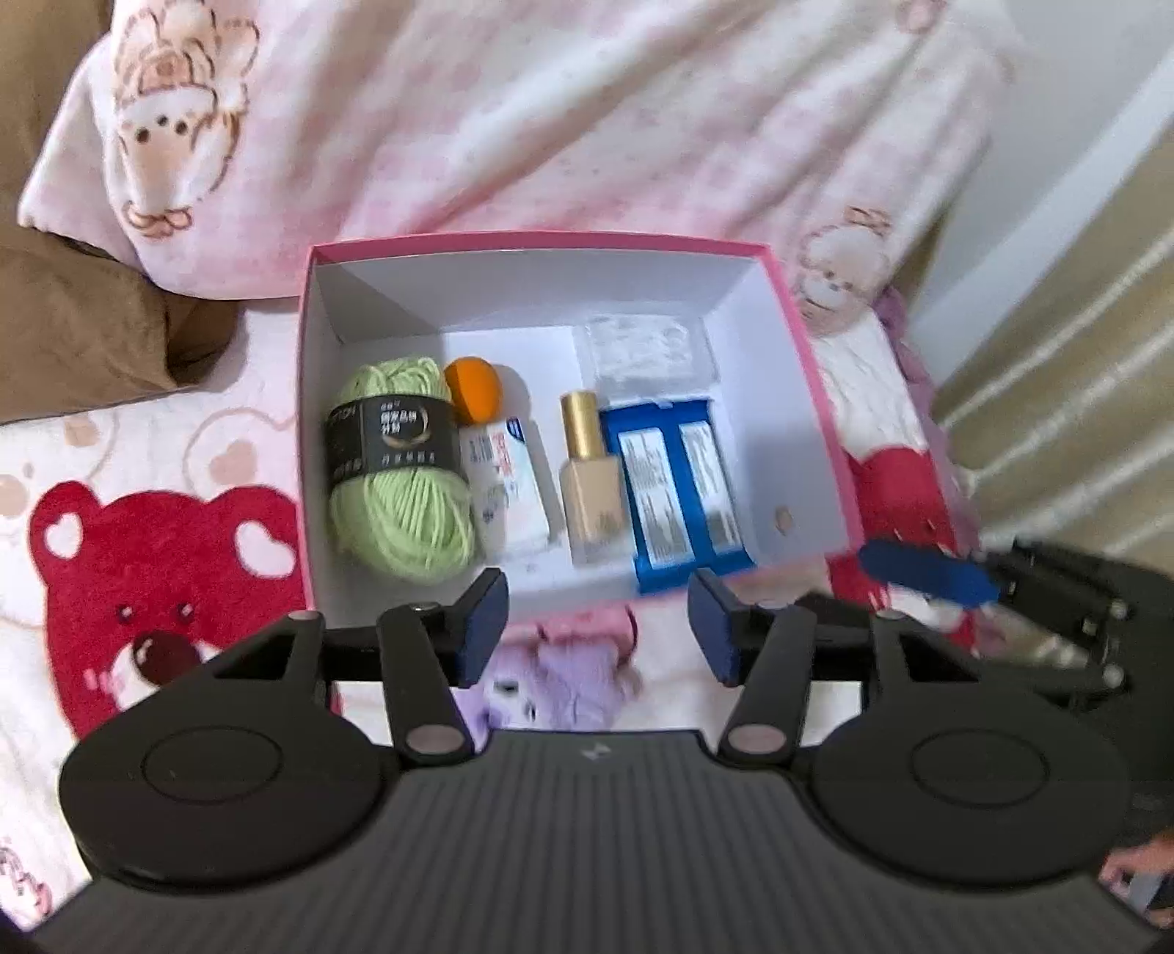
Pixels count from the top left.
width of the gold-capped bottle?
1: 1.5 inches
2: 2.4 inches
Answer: 1
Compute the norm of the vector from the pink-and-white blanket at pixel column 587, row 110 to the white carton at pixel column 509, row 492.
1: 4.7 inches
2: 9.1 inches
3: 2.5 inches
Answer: 2
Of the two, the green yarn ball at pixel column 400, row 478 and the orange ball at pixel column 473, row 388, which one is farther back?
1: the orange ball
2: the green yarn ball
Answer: 1
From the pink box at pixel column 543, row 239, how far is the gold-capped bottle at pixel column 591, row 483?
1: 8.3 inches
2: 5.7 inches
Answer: 2
